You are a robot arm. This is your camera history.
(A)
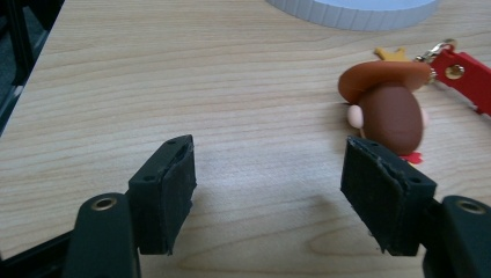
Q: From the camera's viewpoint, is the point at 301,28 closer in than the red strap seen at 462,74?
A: no
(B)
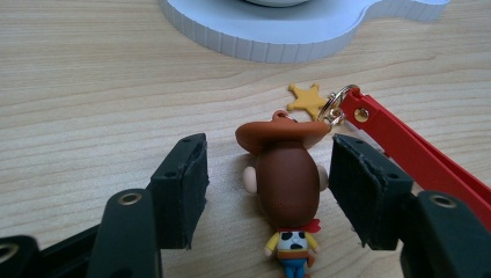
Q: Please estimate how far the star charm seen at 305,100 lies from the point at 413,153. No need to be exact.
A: ~6 centimeters
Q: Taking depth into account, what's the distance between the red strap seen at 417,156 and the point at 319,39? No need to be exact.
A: ~10 centimeters
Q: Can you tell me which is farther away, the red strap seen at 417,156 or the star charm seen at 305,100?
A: the star charm
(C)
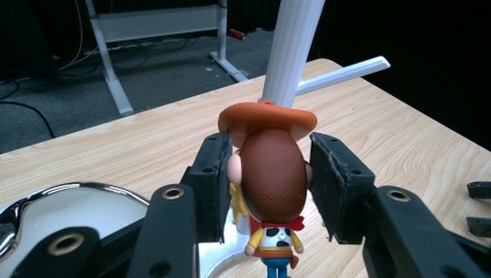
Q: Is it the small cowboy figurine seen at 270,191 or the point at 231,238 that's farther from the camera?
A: the point at 231,238
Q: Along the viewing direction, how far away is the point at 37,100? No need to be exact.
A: ~139 centimeters
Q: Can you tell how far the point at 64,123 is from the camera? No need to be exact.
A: ~129 centimeters
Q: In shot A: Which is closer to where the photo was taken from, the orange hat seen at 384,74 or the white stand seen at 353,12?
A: the orange hat
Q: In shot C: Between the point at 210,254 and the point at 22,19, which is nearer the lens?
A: the point at 210,254
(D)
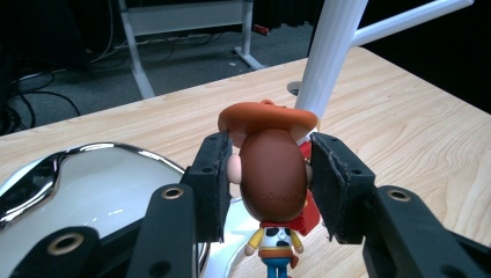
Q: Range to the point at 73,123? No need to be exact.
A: ~34 centimeters
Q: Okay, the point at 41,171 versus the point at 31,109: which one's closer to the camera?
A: the point at 41,171
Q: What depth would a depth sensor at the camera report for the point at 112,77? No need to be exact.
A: ~159 centimeters
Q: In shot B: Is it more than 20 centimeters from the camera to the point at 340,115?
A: no
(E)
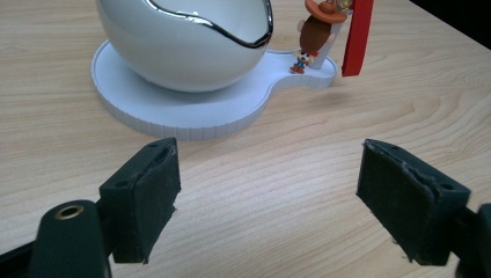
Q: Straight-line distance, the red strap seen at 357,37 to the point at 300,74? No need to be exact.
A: ~6 centimeters
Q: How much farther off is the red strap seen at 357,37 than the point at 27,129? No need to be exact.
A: ~6 centimeters
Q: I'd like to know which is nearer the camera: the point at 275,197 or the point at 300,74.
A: the point at 275,197
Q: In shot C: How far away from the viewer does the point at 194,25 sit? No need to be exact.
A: ~165 centimeters
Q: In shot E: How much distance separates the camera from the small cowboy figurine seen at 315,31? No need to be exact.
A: ~23 centimeters
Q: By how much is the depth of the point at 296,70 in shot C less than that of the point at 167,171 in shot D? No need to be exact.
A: 6 centimeters
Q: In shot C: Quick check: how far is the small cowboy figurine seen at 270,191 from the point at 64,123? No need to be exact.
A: ~154 centimeters
